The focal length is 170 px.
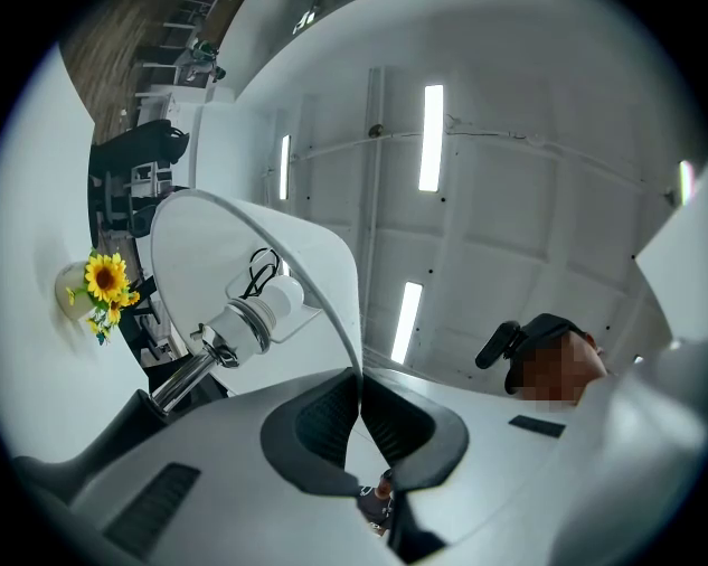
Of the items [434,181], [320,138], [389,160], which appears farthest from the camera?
[320,138]

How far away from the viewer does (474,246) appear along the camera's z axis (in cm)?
199.2

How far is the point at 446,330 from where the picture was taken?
97.04 inches

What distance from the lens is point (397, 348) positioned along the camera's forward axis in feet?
6.96

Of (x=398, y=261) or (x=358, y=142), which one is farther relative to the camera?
(x=398, y=261)

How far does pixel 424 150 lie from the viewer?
132.8 cm

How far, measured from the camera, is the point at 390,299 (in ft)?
9.49

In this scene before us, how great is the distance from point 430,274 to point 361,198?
1606 millimetres

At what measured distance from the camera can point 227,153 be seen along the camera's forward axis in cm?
259.8

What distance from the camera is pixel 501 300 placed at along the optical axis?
75.85 inches

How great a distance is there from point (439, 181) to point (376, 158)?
1377mm

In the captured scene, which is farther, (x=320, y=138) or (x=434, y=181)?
(x=320, y=138)

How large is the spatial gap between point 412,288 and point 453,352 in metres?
1.63

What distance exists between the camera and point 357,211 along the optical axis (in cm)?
260.8

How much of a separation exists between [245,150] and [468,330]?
18.560 ft

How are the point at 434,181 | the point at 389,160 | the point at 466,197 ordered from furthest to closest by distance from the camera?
1. the point at 389,160
2. the point at 466,197
3. the point at 434,181

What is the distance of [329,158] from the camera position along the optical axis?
2.75 metres

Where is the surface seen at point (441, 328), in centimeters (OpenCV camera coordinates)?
(141.3, 73.7, 251.1)

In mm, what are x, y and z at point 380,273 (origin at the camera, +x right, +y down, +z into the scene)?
(462, -164, 2876)

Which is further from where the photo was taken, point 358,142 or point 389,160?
point 389,160

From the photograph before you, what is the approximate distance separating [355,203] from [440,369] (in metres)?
3.26

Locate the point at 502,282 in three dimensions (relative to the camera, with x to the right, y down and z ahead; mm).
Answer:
(2044, -9, 1876)

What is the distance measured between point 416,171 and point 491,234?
1364 mm
